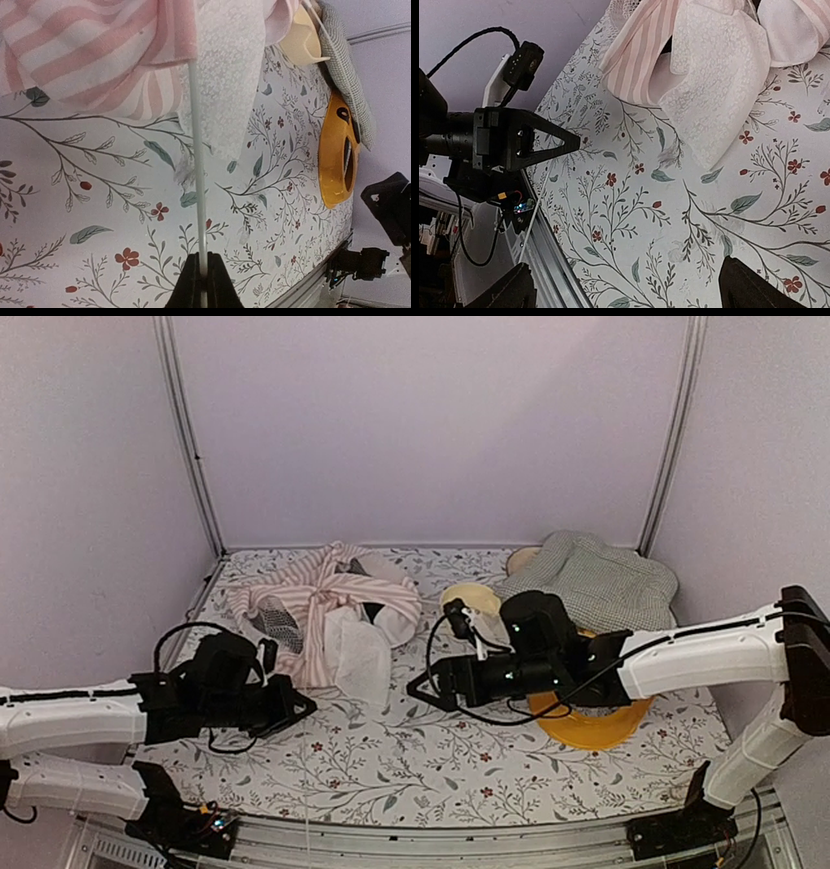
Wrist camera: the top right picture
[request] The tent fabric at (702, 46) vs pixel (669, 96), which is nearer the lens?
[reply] tent fabric at (702, 46)
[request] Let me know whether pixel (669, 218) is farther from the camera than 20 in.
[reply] Nope.
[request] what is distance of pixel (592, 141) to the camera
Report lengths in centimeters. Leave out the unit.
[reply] 38.0
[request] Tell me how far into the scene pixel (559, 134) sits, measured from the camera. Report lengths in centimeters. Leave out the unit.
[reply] 24.7
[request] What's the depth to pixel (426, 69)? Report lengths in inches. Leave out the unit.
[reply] 16.9
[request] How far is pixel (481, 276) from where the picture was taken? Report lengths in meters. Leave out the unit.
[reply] 0.490
